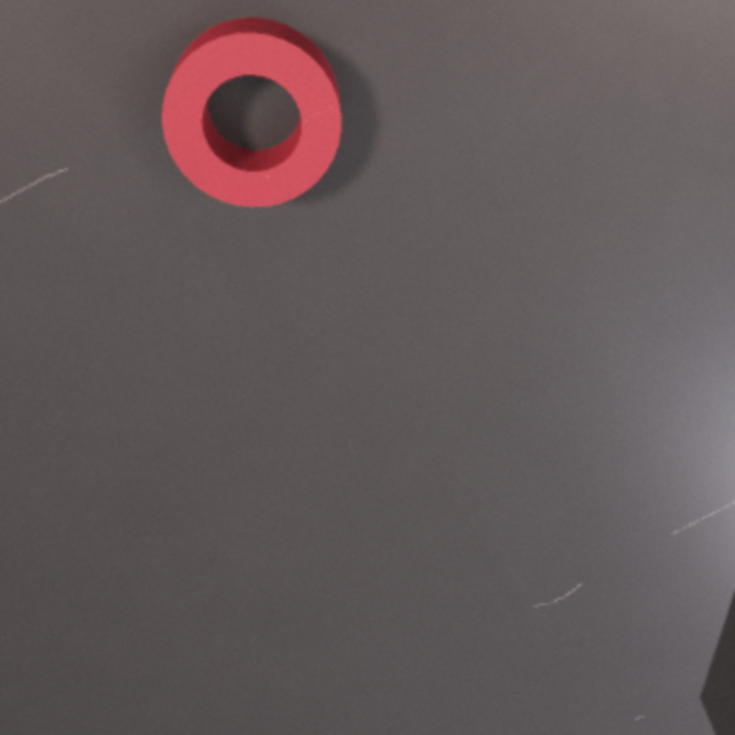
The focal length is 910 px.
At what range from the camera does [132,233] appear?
1.081ft

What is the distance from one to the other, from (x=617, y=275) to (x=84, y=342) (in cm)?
20.7

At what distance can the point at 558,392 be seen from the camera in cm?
38.2

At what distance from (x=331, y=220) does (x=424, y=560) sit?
0.182 m

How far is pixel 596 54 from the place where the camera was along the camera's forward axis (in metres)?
0.303

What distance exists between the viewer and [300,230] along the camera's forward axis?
0.333m

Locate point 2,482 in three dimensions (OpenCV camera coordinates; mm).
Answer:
(-160, 50, 393)

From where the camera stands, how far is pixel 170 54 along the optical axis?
29.4 centimetres

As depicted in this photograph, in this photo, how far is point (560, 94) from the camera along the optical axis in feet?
1.017

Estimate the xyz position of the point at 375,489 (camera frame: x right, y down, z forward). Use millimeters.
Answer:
(3, 54, 407)

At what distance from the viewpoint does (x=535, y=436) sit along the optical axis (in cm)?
39.4

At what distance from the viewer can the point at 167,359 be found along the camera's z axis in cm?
36.2

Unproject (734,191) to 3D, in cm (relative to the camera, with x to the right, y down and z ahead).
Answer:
(13.1, -6.3, 33.4)

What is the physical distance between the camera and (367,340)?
362 mm
